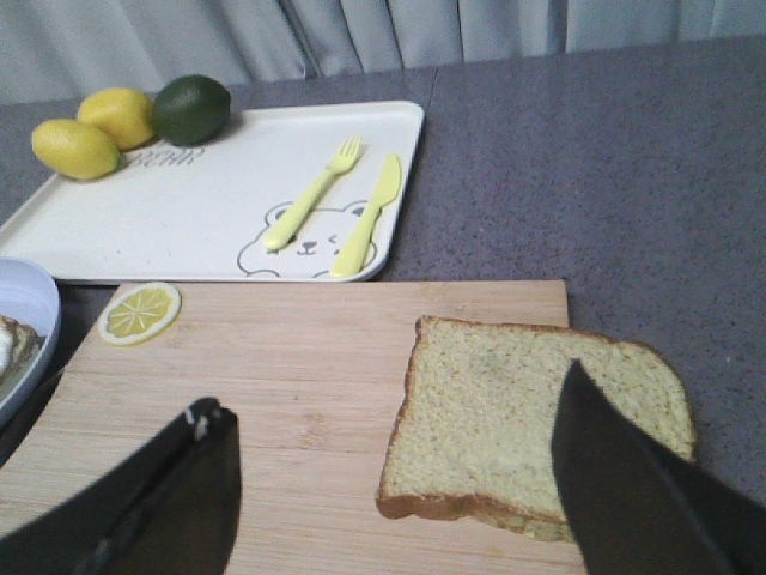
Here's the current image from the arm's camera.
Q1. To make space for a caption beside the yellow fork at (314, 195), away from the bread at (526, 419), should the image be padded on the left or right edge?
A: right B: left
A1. B

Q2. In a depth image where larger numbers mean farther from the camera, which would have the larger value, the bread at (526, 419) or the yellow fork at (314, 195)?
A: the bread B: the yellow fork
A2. B

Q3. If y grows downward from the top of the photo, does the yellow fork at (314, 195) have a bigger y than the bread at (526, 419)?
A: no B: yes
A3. A

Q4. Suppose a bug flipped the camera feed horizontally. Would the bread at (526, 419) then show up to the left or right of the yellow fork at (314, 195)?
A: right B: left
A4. B

